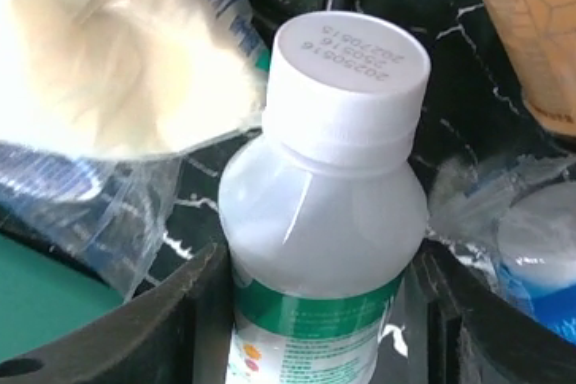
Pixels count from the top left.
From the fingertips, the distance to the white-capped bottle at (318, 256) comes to 30 millimetres.
